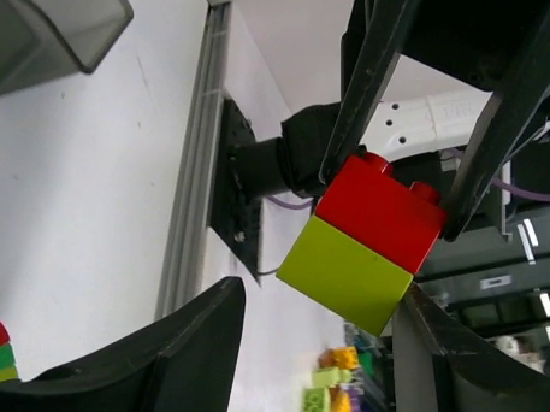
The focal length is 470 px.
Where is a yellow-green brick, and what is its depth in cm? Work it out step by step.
Pixel: (332, 269)
Opposite edges: (293, 245), (395, 307)
Apparent size = sqrt((395 - 293)^2 + (307 - 245)^2) = 119 px
Real size: about 3.1 cm
Depth = focal length * real size / apparent size = 470 * 3.1 / 119 = 12.2 cm
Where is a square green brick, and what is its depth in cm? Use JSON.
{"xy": [317, 401], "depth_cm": 62.1}
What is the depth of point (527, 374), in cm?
7.5
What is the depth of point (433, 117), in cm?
46.9
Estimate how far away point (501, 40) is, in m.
0.16
